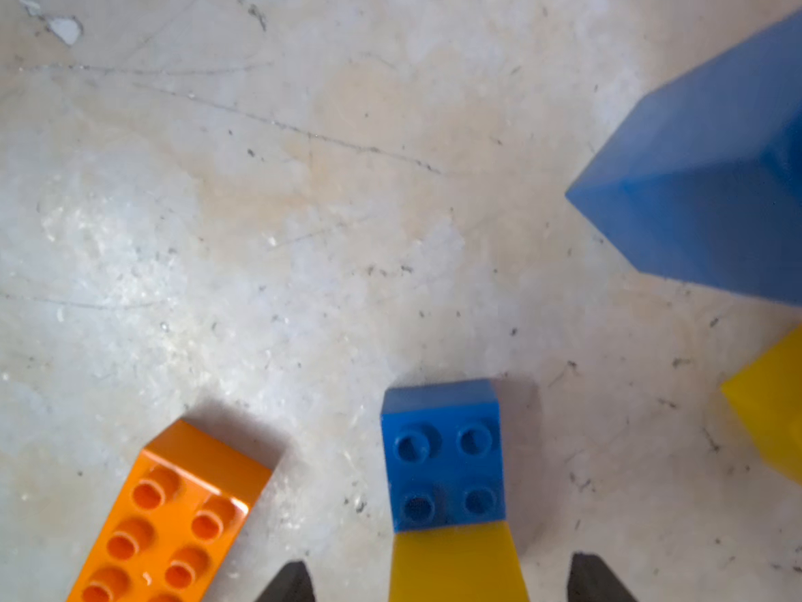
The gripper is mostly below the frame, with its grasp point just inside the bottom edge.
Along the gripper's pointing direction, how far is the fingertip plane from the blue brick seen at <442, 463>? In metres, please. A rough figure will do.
approximately 0.03 m
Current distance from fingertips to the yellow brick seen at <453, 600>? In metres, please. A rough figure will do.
approximately 0.01 m
